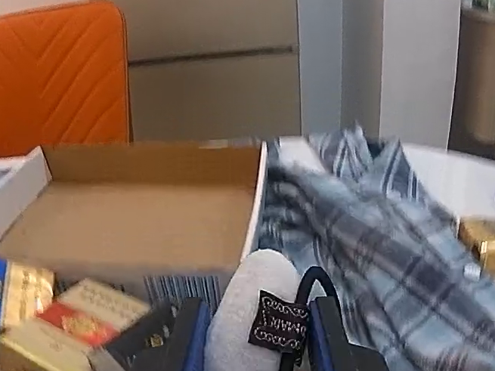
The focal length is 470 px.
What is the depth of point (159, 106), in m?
1.158
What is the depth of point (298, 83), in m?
1.165
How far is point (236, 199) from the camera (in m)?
0.421
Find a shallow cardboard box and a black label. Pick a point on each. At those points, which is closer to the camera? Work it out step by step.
Shallow cardboard box: pixel (116, 214), depth: about 40.4 cm
Black label: pixel (280, 326), depth: about 11.0 cm
Compare the depths: 11.0 < 40.4
Closer to the camera: black label
